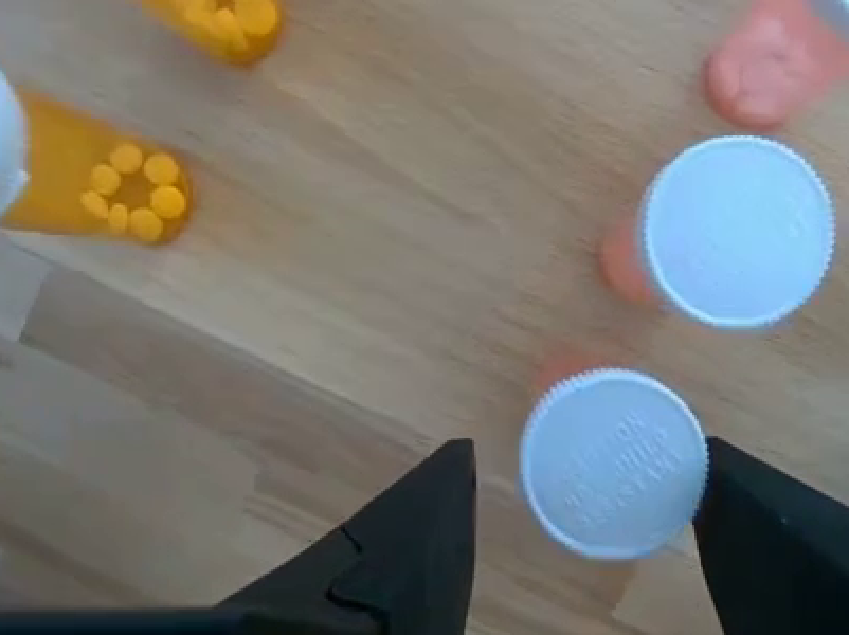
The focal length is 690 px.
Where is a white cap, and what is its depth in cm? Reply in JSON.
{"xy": [615, 445], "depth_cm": 9.1}
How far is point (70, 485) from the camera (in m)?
0.294
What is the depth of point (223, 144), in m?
0.147
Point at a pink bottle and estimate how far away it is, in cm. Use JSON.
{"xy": [837, 17], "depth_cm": 9.3}
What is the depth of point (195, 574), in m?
0.298
